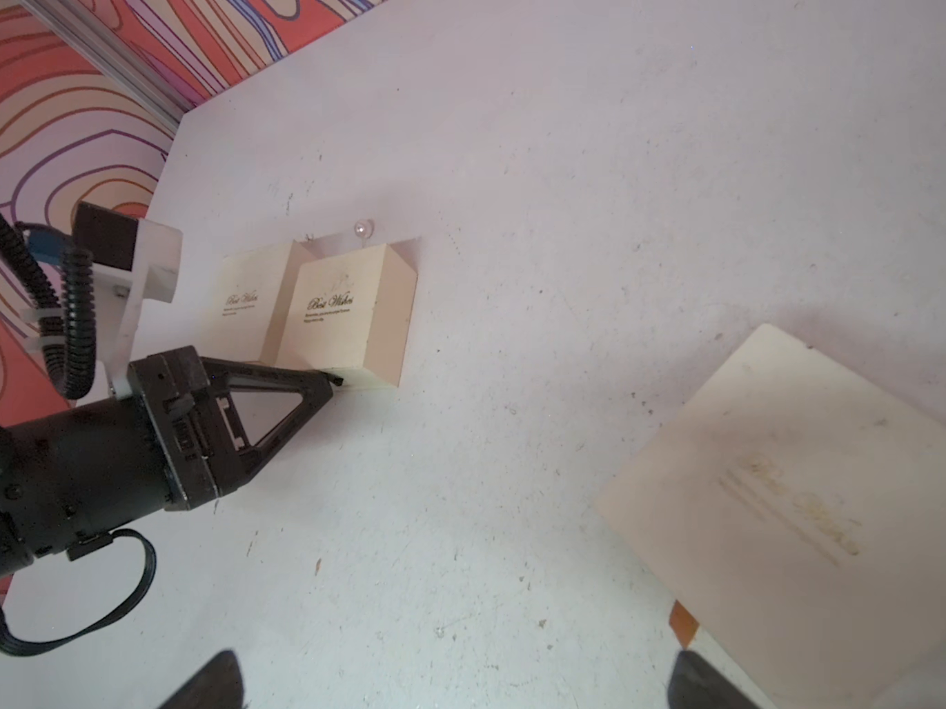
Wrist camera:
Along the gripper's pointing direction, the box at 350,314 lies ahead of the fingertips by 22.6 cm.
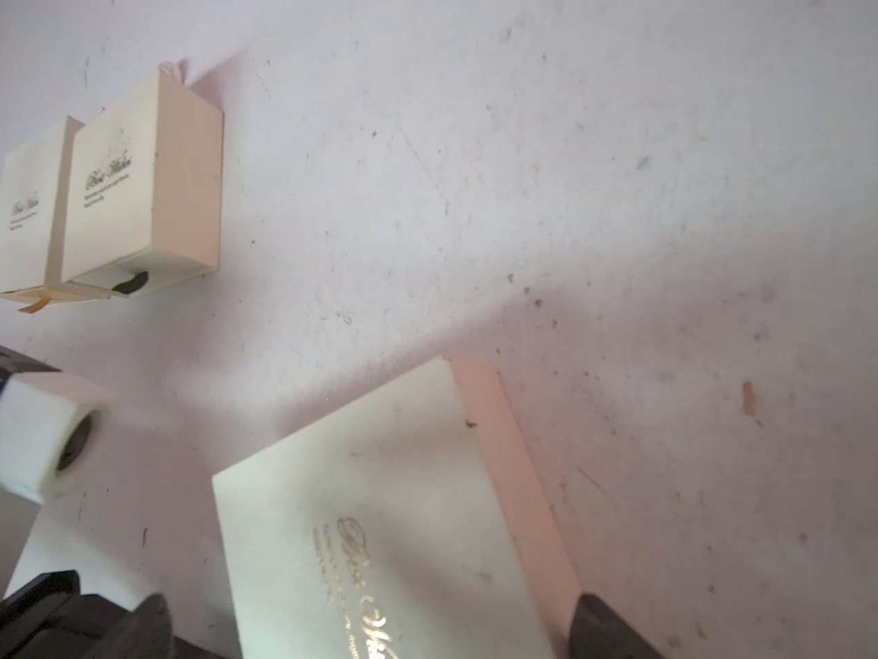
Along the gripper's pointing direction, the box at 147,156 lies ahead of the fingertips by 15.5 cm.
